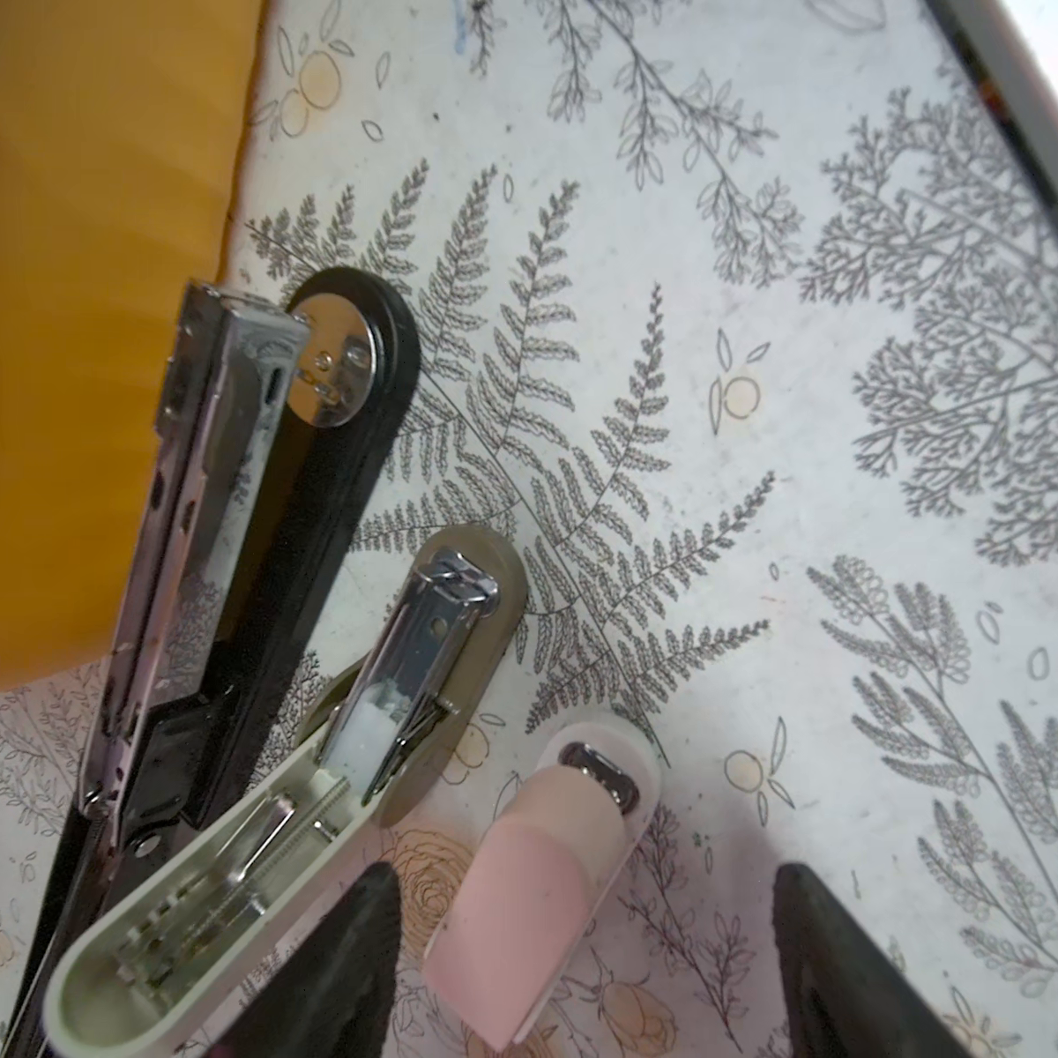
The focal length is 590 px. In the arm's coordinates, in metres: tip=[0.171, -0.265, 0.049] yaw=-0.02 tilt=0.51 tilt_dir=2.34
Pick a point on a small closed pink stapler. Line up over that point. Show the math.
Small closed pink stapler: pixel (548, 906)
Where the gripper would land: (595, 882)
Offset right in the image ≈ -0.008 m
Offset up in the image ≈ -0.006 m
Image right, in the arm's axes = (cos(yaw), sin(yaw)) = (cos(-0.02), sin(-0.02)) = (1.000, -0.020)
Image up, in the arm's axes = (-sin(yaw), cos(yaw)) = (0.020, 1.000)
Move = offset right × image right + offset up × image up = -0.008 × (1.000, -0.020) + (-0.006) × (0.020, 1.000) = (-0.008, -0.006) m
Goal = tip + move = (0.171, -0.265) + (-0.008, -0.006) = (0.163, -0.271) m
Length of the move = √((-0.008)² + (-0.006)²) = 0.010 m
Lined up to begin with (within 0.02 m)? 0.010 < 0.02, so yes
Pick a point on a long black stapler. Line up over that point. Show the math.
Long black stapler: pixel (319, 512)
Where the gripper would land: (595, 882)
Offset right in the image ≈ -0.083 m
Offset up in the image ≈ 0.054 m
Image right, in the arm's axes = (cos(yaw), sin(yaw)) = (cos(-0.02), sin(-0.02)) = (1.000, -0.020)
Image up, in the arm's axes = (-sin(yaw), cos(yaw)) = (0.020, 1.000)
Move = offset right × image right + offset up × image up = -0.083 × (1.000, -0.020) + 0.054 × (0.020, 1.000) = (-0.082, 0.056) m
Goal = tip + move = (0.171, -0.265) + (-0.082, 0.056) = (0.089, -0.209) m
Length of the move = √((-0.082)² + 0.056²) = 0.099 m
Lined up to begin with (within 0.02 m)? 0.099 ≥ 0.02, so no
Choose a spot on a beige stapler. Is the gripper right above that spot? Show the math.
Beige stapler: pixel (229, 880)
Where the gripper would land: (595, 882)
Offset right in the image ≈ -0.078 m
Offset up in the image ≈ -0.015 m
Image right, in the arm's axes = (cos(yaw), sin(yaw)) = (cos(-0.02), sin(-0.02)) = (1.000, -0.020)
Image up, in the arm's axes = (-sin(yaw), cos(yaw)) = (0.020, 1.000)
Move = offset right × image right + offset up × image up = -0.078 × (1.000, -0.020) + (-0.015) × (0.020, 1.000) = (-0.078, -0.013) m
Goal = tip + move = (0.171, -0.265) + (-0.078, -0.013) = (0.093, -0.278) m
Length of the move = √((-0.078)² + (-0.013)²) = 0.079 m
Lined up (within 0.02 m)? 0.079 ≥ 0.02, so no
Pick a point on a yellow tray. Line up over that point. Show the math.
Yellow tray: pixel (0, 367)
Where the gripper would land: (595, 882)
Offset right in the image ≈ -0.114 m
Offset up in the image ≈ 0.082 m
Image right, in the arm's axes = (cos(yaw), sin(yaw)) = (cos(-0.02), sin(-0.02)) = (1.000, -0.020)
Image up, in the arm's axes = (-sin(yaw), cos(yaw)) = (0.020, 1.000)
Move = offset right × image right + offset up × image up = -0.114 × (1.000, -0.020) + 0.082 × (0.020, 1.000) = (-0.112, 0.084) m
Goal = tip + move = (0.171, -0.265) + (-0.112, 0.084) = (0.059, -0.181) m
Length of the move = √((-0.112)² + 0.084²) = 0.140 m
Lined up to begin with (within 0.02 m)? 0.140 ≥ 0.02, so no
